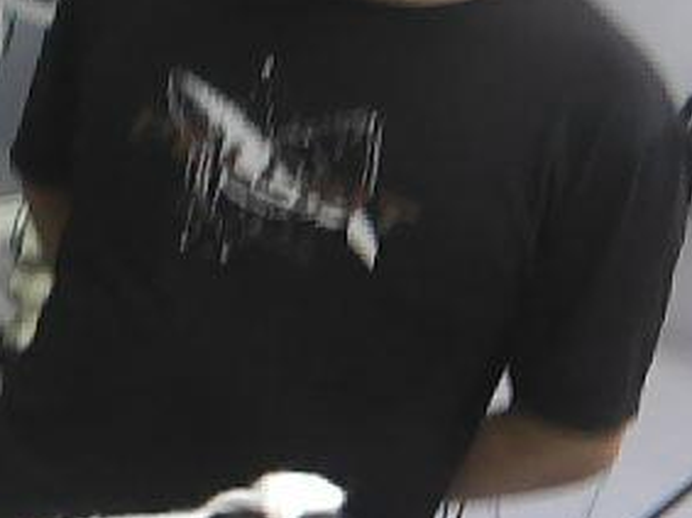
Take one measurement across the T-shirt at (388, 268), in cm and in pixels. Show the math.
Actual span ≈ 39.9 cm
Opposite edges: (71, 205), (659, 322)
Span in pixels = sqrt((659 - 71)^2 + (322 - 205)^2) = 600 px
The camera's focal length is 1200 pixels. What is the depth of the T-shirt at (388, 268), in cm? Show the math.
Distance = focal length * actual span / span in pixels = 1200 * 39.9 / 600 = 79.8 cm
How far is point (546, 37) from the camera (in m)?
0.716
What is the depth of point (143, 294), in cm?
80.4
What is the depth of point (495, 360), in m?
0.787
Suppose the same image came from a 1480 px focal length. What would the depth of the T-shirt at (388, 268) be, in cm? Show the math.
Distance = focal length * actual span / span in pixels = 1480 * 39.9 / 600 = 98.4 cm
